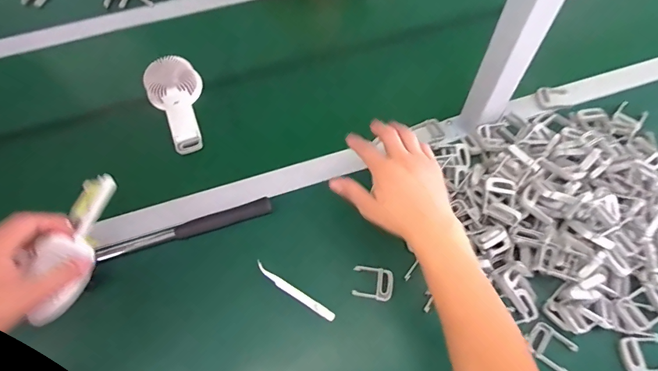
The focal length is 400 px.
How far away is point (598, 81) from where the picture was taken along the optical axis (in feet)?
2.169

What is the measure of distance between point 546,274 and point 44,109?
0.956 metres

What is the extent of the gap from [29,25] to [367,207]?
809 millimetres

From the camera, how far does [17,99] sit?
799mm

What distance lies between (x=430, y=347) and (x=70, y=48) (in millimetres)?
838

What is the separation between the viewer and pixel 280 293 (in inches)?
25.06

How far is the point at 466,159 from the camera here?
22.52 inches

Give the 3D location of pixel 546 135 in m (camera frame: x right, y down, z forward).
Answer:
(0.314, -0.072, 0.575)

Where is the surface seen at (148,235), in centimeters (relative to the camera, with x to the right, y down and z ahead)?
(-24.6, 6.7, 54.0)

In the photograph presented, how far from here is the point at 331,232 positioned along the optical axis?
0.599 m

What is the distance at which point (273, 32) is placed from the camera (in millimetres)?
815

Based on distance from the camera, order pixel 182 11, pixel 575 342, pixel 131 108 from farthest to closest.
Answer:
pixel 182 11, pixel 131 108, pixel 575 342

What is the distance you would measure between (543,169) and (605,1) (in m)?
2.091

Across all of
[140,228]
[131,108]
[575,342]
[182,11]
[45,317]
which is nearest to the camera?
[45,317]

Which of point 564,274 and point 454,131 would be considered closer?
point 564,274

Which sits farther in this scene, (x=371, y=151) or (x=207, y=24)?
(x=207, y=24)

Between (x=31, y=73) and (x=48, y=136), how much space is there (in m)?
0.196

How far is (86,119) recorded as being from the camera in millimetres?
683

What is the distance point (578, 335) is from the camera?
18.83 inches

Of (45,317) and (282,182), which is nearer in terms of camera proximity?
(45,317)

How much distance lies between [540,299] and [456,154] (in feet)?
0.709

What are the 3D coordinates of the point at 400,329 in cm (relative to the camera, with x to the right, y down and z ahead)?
(10.1, 20.3, 55.9)

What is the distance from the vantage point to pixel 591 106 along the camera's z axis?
0.620m
